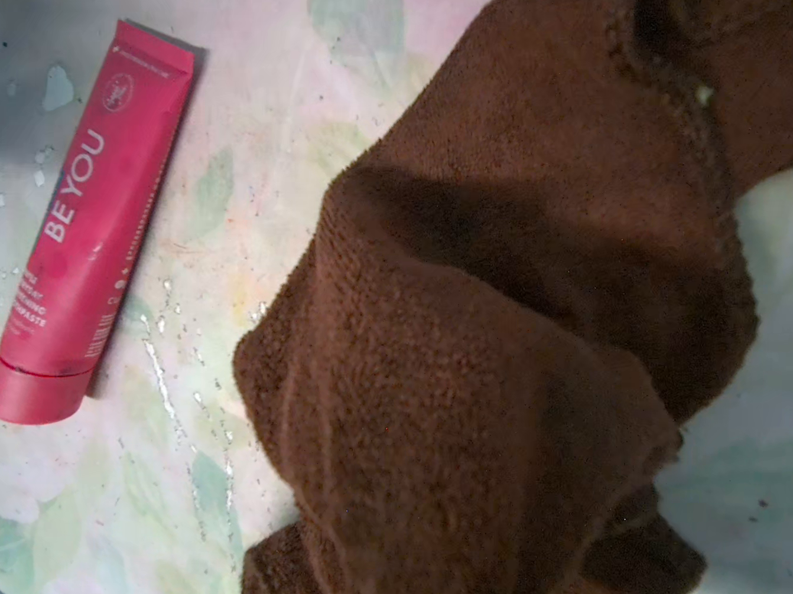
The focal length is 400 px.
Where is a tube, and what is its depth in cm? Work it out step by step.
Position in the image: (84, 252)
Edge pixels: (25, 423), (157, 37)
Size in the image = √((157 − 25)² + (423 − 37)²) = 408 px
Physical size ≈ 15.4 cm
Depth = focal length × physical size ÷ size in the image = 400 × 15.4 ÷ 408 = 15.1 cm
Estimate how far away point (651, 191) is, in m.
0.095
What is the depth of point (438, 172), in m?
0.110
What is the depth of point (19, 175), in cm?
19.0
